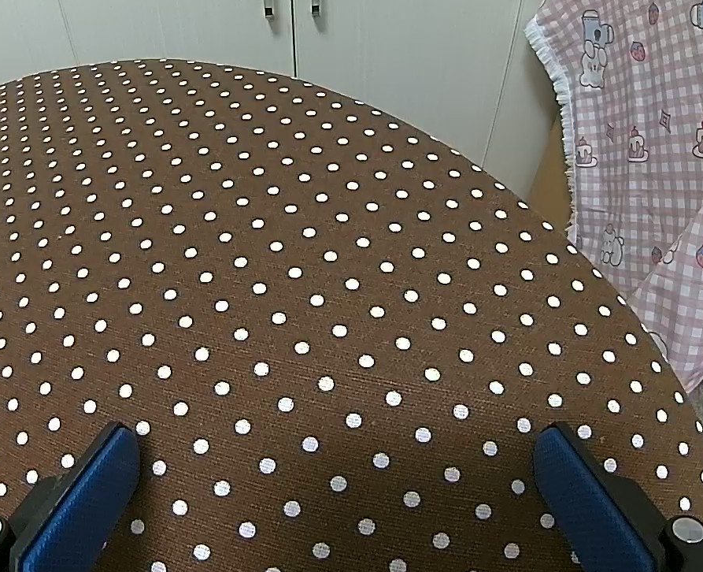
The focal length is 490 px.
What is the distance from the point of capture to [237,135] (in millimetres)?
183

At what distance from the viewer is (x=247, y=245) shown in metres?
0.15

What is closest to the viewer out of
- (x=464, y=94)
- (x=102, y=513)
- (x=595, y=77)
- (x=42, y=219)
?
(x=102, y=513)

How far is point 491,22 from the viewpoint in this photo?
693mm

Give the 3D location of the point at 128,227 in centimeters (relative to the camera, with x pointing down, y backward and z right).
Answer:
(-2.0, -15.4, -7.6)

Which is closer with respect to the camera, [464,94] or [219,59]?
[219,59]

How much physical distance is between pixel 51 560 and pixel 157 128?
0.17 meters

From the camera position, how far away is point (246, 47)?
0.70m

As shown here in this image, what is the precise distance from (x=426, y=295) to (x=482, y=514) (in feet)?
0.21

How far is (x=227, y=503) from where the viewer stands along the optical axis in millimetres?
102

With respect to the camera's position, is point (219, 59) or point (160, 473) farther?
point (219, 59)

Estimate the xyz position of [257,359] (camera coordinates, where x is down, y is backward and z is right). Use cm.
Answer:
(1.9, -12.5, -2.4)

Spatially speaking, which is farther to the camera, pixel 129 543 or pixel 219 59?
pixel 219 59

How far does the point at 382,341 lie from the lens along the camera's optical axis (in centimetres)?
12.9

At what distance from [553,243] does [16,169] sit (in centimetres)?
22.2

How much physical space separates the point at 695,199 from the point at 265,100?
54.1 centimetres

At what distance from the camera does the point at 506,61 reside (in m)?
0.75

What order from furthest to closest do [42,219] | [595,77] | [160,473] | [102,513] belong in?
[595,77] > [42,219] > [160,473] > [102,513]

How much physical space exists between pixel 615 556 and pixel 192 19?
0.80 meters

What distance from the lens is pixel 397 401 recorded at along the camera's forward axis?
11.8 centimetres

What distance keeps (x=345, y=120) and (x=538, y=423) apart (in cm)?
13.6

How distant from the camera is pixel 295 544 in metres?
0.10

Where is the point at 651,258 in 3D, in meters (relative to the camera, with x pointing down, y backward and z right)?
(-0.040, -0.583, 0.416)
